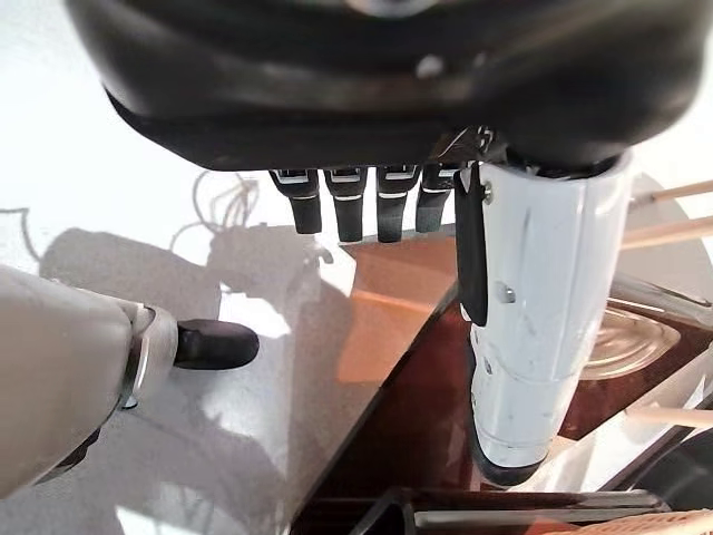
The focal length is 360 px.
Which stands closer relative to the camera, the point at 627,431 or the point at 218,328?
the point at 218,328

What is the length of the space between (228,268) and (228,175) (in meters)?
0.137

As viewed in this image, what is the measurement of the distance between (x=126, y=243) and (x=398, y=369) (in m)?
0.396

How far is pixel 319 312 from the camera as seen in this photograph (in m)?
0.542

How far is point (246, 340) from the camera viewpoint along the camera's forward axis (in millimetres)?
473

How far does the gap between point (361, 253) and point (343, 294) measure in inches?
2.94

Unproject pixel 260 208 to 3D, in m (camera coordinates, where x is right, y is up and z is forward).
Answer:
(-0.159, 0.080, 0.535)

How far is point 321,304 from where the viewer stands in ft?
1.790

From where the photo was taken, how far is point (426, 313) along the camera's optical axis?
61.3 cm

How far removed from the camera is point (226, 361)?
45.3 centimetres

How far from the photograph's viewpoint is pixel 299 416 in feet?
1.661

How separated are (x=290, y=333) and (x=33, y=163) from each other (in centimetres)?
38.6

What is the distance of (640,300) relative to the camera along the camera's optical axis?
11.37 inches

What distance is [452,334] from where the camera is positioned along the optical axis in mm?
268

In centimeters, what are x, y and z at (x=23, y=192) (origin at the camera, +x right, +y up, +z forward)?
(-41.7, 8.5, 43.2)

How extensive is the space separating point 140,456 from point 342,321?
301mm

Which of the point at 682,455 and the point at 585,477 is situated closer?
the point at 682,455

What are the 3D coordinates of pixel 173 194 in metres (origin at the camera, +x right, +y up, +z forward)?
(-0.267, 0.093, 0.494)

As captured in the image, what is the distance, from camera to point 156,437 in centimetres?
43.7

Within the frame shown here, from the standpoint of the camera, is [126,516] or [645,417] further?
[645,417]

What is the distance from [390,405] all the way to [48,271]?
435 mm
